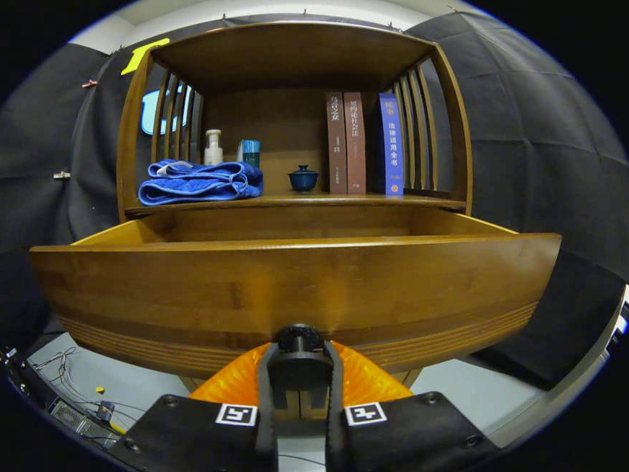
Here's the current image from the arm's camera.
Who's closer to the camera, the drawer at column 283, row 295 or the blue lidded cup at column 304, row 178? drawer
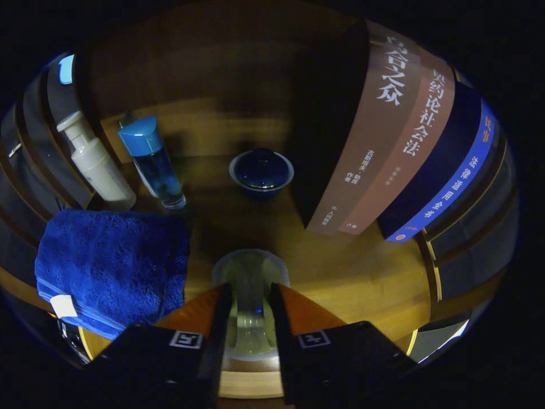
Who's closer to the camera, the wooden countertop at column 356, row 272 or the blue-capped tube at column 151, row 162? blue-capped tube
